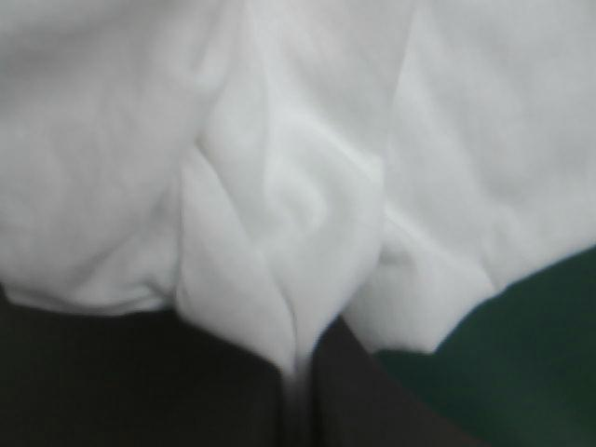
(1) Between the point at 389,392 and the point at 43,160, what's closest to the camera?
Solution: point at 389,392
(2) Between the point at 265,375 and the point at 17,181, what's closest to the camera?
Solution: point at 265,375
(3) Camera distance of the point at 128,198? I need it in m. Roughly is fine.
Solution: 0.10
(4) Tell me the distance from the camera to the point at 235,346. I need it in m. Roughly is fine.
Solution: 0.09
